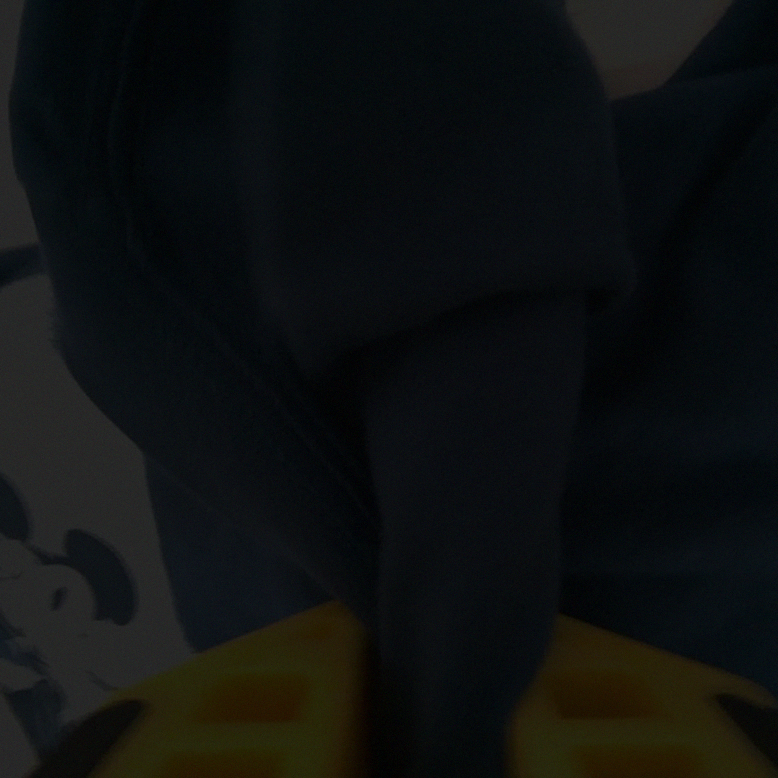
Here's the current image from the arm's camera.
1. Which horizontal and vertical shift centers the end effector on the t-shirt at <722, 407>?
Just 46 millimeters to the right and 27 millimeters up.
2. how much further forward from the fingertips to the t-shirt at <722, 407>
Roughly 18 millimeters.
